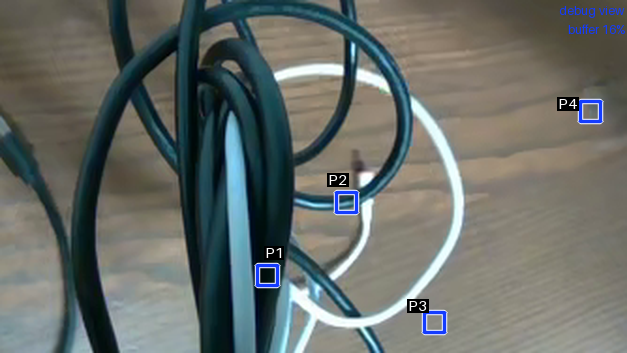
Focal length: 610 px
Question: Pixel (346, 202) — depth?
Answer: I'd say 31.5 cm.

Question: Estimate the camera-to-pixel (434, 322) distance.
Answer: Roughly 35.2 cm from the viewpoint.

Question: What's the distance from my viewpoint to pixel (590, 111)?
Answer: I'd estimate 42.8 cm.

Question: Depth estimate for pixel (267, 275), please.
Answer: About 9.4 cm from the camera.

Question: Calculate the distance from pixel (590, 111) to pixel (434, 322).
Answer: The distance is about 18.5 cm.

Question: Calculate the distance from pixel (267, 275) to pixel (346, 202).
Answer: I get 22.2 cm.

